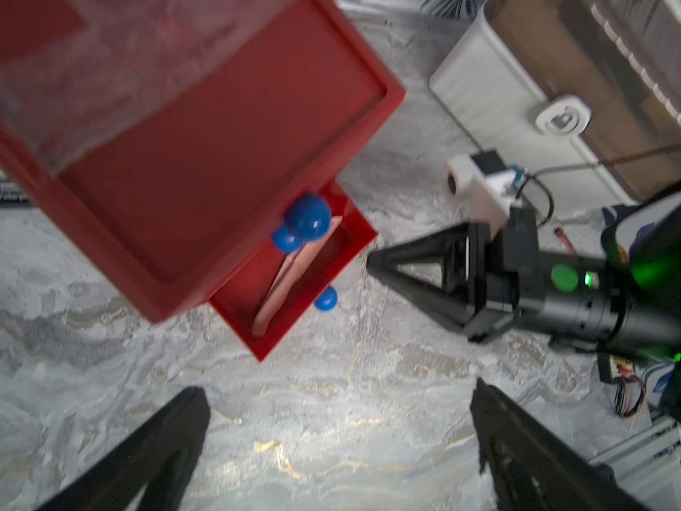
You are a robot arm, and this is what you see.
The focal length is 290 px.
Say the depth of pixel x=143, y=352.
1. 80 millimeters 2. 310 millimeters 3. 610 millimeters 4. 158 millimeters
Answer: 2
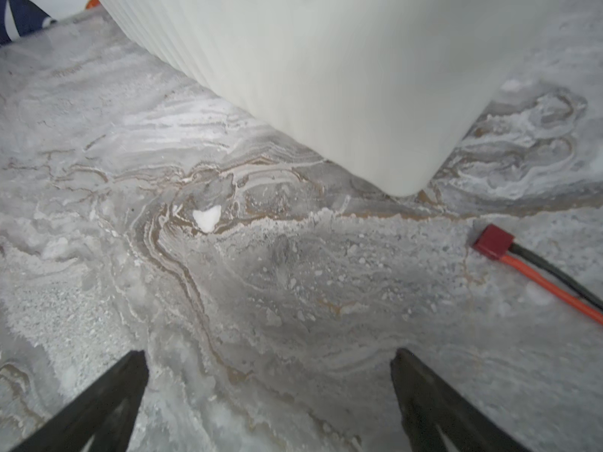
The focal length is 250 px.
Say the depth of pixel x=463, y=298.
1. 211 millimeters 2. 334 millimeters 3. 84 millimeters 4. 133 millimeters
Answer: 4
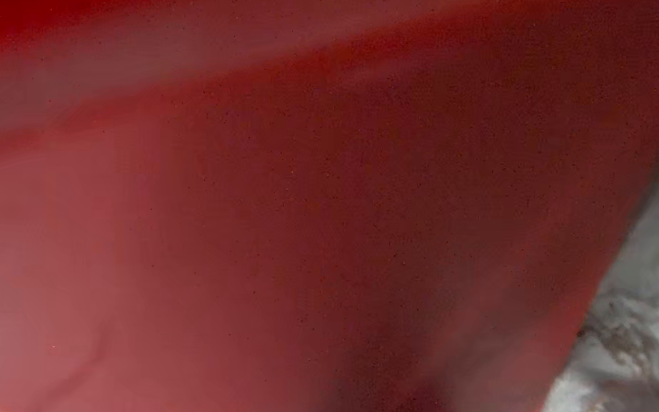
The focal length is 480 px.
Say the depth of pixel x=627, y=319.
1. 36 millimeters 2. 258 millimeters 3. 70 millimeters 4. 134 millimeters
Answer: 3
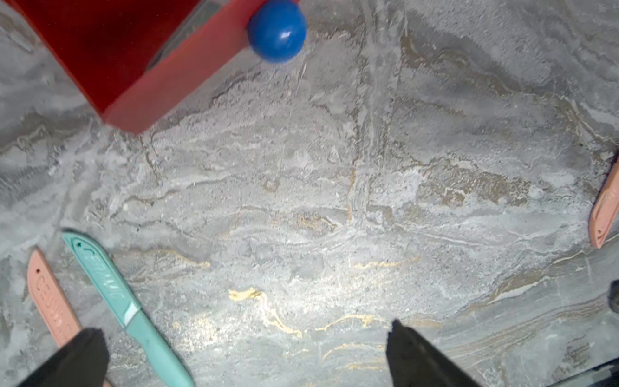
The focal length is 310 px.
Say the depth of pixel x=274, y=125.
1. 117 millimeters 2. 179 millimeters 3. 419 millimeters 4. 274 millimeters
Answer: 4
